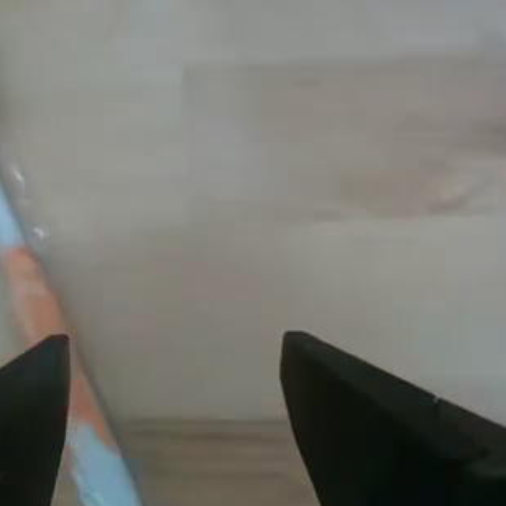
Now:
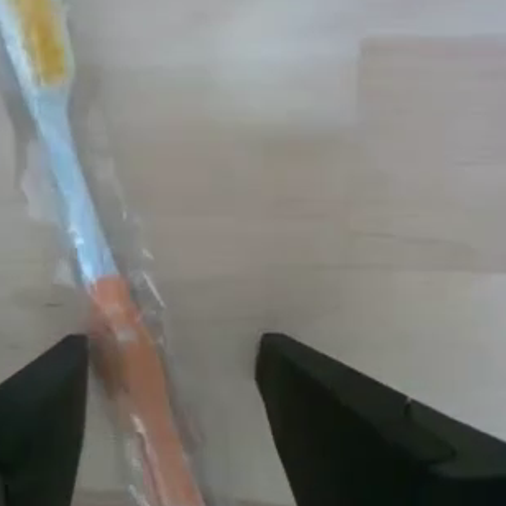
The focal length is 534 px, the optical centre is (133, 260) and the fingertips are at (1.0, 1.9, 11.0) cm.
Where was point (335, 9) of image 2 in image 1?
[163, 50]
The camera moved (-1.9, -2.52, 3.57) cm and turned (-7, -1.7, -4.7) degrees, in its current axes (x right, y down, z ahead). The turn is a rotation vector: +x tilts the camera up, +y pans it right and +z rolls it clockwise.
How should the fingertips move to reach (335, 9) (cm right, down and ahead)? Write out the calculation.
Match in image 1: (163, 50)
Lens distortion: small
Without the rotation = (163, 50) rotated by (7, 1.7, 4.7) degrees = (202, -26)
Shift in x = 202 - 335 = -133 px
Pixels from centre = 202 - 133 = 69 px
Depth = (focal length * move right - pixels from centre * move ahead) / shift = (534 * (-1.9) - 69 * 3.57) / (-133) = (-1014.6 - 246.33) / (-133) = -1260.93 / (-133) = 9.5 cm
Right of the camera = (x - centre x) * depth / focal length = (335 - 133) * 9.5 / 534 = 3.6 cm
Down from the camera = (y - centre y) * depth / focal length = (9 - 260) * 9.5 / 534 = -4.5 cm
From the fingertips = (right, down, depth) - fingertips = (3.6, -4.5, 9.5) - (1.0, 1.9, 11.0) = (2.6, -6.4, -1.5) cm
Would closing now pinch that exact spot? no
